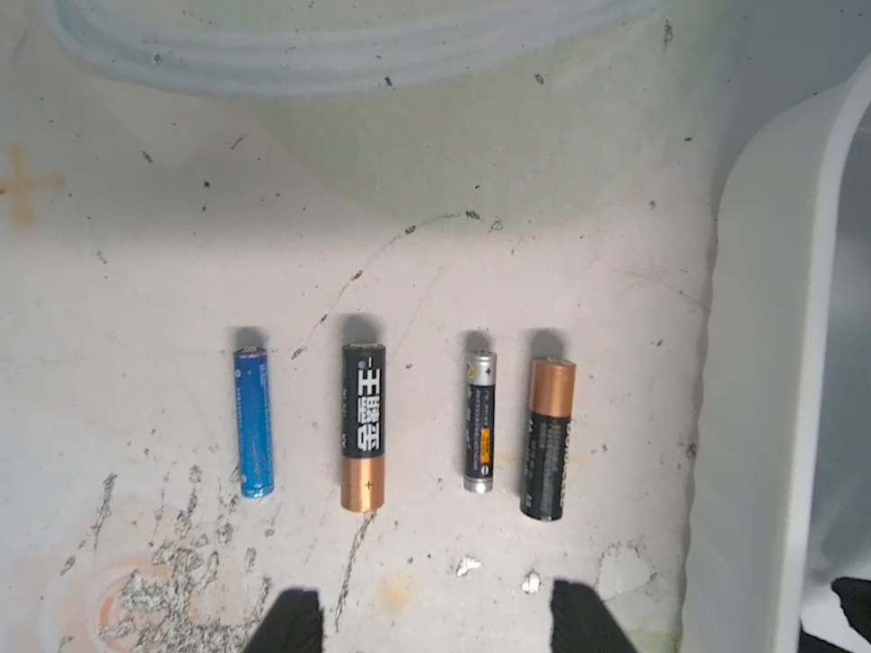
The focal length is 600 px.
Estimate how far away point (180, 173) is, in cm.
19.5
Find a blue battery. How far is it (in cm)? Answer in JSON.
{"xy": [252, 358], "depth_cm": 18.9}
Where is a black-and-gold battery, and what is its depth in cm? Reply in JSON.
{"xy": [552, 374], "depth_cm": 19.5}
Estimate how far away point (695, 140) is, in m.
0.209
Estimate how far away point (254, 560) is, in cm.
20.0
